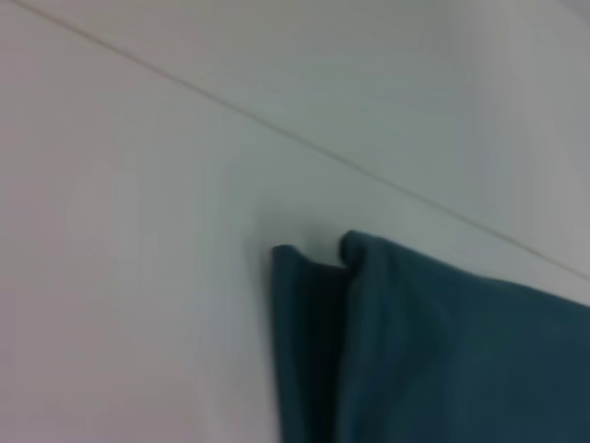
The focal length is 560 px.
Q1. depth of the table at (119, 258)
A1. 229 mm

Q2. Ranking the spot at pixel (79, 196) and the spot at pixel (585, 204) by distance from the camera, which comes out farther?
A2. The spot at pixel (585, 204)

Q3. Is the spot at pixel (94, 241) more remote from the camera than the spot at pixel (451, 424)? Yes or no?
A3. No

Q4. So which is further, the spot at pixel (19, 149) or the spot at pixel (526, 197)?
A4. The spot at pixel (526, 197)

